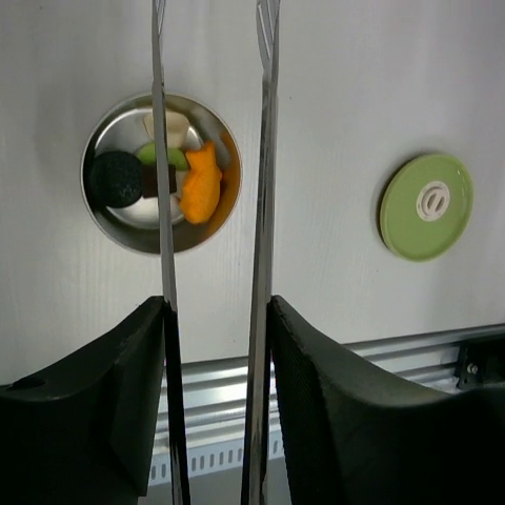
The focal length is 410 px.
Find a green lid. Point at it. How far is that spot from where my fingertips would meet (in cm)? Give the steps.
Where the fingertips would meet: at (215, 306), depth ≈ 14.9 cm
Green lid: at (425, 207), depth ≈ 43.2 cm
Forward = object depth - fingertip depth = 43.2 - 14.9 = 28.3 cm
Right of the fingertips ≈ 22.5 cm
Down from the fingertips ≈ -6.7 cm
Straight-line distance = √(forward² + right² + down²) = √(28.3² + 22.5² + (-6.7)²) = 36.8 cm
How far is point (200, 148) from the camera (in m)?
0.319
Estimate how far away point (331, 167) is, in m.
0.398
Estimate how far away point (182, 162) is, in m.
0.327
